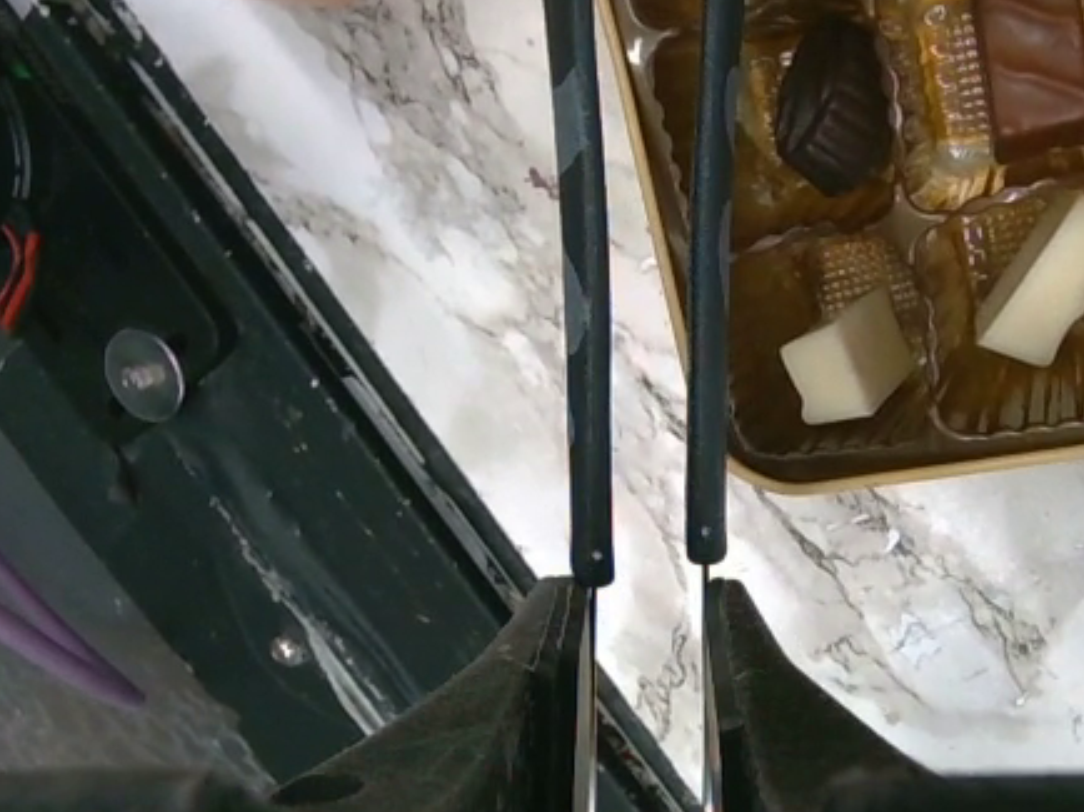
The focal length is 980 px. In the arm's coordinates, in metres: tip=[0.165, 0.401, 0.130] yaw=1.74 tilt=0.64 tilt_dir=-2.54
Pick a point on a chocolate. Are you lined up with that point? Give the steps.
Chocolate: pixel (1037, 58)
Where the gripper would land if it went straight down: (750, 485)
Error right in the picture ~ 0.051 m
Error up in the picture ~ 0.081 m
Picture right, in the arm's axes = (cos(yaw), sin(yaw)) = (cos(1.74), sin(1.74)) = (-0.168, 0.986)
Picture up, in the arm's axes = (-sin(yaw), cos(yaw)) = (-0.986, -0.168)
Move = error right * picture right + error up * picture up = 0.051 * (-0.168, 0.986) + 0.081 * (-0.986, -0.168) = (-0.088, 0.037) m
Target = tip + move = (0.165, 0.401) + (-0.088, 0.037) = (0.077, 0.438) m
Distance to move = sqrt((-0.088)**2 + 0.037**2) = 0.095 m
Lined up (within 0.02 m)? 0.095 >= 0.02, so no
